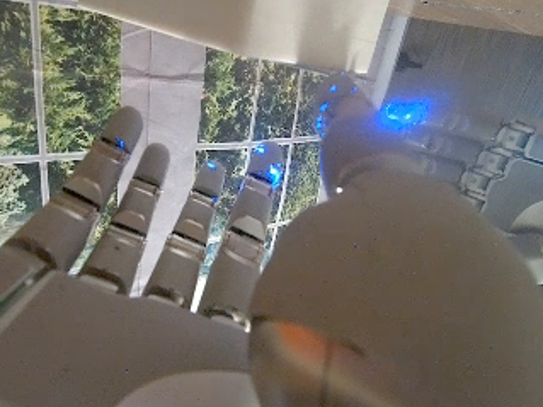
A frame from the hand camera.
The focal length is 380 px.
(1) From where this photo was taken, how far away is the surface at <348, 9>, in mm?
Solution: 197 mm.
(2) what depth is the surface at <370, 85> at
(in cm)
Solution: 90.4 cm.
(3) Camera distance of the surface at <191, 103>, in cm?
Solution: 64.8 cm.
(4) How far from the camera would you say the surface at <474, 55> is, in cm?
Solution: 171.9 cm.
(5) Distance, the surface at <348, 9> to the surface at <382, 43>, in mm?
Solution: 752 mm.
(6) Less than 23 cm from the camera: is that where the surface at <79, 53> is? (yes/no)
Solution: No.
